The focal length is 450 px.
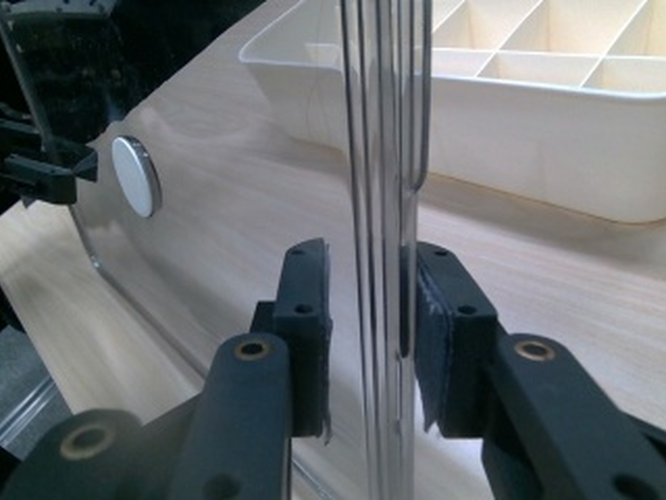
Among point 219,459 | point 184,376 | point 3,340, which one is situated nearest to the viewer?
point 219,459

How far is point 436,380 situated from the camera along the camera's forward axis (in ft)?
0.27

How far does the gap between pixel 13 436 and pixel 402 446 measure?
141.7 cm

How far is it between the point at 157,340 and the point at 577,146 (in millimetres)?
255

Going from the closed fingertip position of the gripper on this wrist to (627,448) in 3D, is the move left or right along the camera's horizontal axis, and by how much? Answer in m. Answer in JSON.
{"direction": "right", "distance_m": 0.026}

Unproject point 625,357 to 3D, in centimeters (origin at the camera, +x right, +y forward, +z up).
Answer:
(11.5, 17.9, -4.2)

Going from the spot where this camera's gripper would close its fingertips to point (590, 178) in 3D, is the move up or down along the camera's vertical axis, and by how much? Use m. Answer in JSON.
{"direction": "up", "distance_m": 0.039}

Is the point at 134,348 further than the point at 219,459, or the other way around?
the point at 134,348

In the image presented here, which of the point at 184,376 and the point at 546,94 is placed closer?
the point at 546,94

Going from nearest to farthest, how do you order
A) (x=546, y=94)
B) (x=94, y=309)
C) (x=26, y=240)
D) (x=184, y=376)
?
(x=546, y=94) → (x=184, y=376) → (x=94, y=309) → (x=26, y=240)

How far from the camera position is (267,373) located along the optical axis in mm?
64

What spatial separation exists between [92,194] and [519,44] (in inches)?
11.34

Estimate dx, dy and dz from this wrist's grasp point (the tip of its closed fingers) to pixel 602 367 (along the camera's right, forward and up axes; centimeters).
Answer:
(9.9, 6.7, -4.0)

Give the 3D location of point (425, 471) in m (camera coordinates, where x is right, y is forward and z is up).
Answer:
(0.036, 0.178, -0.087)

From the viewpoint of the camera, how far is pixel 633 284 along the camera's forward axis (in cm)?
19.6

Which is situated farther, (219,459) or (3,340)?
(3,340)

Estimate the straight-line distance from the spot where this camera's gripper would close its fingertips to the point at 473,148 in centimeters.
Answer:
15.3

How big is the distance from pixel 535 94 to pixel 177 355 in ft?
0.76

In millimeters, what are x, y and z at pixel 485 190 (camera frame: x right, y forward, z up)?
(88, 261, 34)

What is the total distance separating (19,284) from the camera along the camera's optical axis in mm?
396

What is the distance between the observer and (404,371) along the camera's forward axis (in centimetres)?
9.5

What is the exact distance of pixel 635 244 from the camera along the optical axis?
8.15 inches

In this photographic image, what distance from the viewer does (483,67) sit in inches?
10.05

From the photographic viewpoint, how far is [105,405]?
0.26 metres

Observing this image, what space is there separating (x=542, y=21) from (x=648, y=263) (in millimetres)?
173

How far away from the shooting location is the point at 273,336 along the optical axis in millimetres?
73

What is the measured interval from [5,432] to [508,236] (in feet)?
4.70
